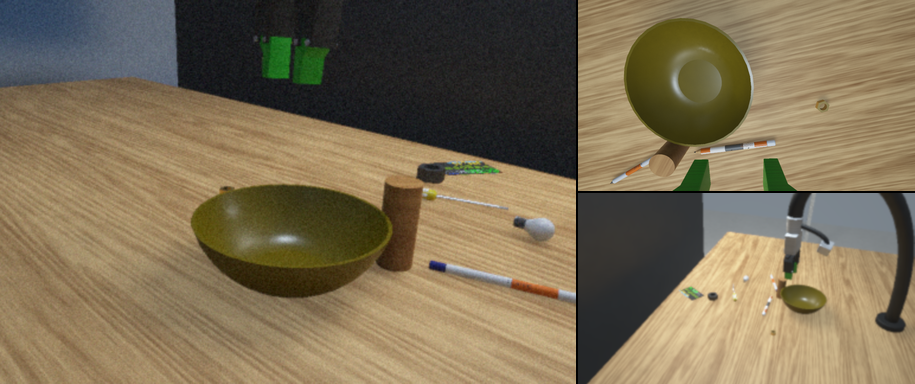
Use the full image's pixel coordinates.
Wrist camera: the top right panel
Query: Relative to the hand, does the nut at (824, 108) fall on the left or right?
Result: For the nut at (824, 108), it's right.
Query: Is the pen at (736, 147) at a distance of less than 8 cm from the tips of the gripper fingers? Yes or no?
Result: No
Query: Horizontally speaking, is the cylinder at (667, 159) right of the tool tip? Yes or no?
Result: No
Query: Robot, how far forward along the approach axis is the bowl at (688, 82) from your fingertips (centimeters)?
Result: Roughly 14.9 cm ahead of the tips.
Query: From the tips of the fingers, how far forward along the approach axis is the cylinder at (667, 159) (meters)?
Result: About 0.072 m, forward only.
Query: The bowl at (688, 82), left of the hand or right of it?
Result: The answer is left.
